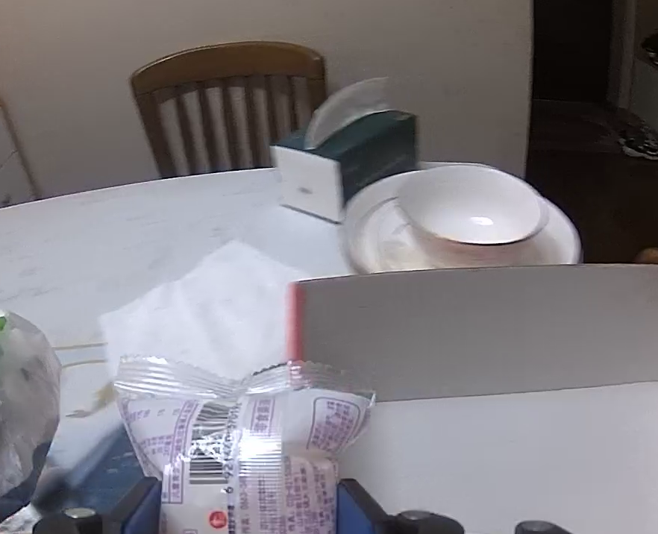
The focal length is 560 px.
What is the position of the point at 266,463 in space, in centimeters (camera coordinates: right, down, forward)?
(-1.4, 4.6, 12.5)

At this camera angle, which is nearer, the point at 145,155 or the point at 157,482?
the point at 157,482

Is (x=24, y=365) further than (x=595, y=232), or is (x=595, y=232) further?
(x=595, y=232)

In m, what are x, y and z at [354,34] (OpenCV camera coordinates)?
(0.071, -0.534, 1.196)

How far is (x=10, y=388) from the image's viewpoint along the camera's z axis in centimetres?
15.6

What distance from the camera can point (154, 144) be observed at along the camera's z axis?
4.223ft

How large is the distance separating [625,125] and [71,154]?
262.4 cm

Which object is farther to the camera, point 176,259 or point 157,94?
point 157,94

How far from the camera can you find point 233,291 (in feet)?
1.602

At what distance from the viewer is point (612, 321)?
0.338 metres

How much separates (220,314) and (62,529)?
387mm

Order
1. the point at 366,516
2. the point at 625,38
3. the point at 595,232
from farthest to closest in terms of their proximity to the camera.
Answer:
the point at 625,38 → the point at 595,232 → the point at 366,516

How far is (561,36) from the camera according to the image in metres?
2.645

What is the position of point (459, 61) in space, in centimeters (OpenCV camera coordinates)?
(31.6, -49.3, 123.8)

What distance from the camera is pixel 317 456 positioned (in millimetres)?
132

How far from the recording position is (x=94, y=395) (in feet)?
1.312

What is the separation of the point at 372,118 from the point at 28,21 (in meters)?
0.995

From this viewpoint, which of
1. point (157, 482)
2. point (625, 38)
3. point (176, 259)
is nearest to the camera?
point (157, 482)

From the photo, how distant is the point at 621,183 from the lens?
2.201m

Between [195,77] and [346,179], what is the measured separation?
80.3cm

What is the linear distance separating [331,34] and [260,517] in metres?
1.227

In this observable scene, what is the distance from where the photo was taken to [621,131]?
2503 millimetres
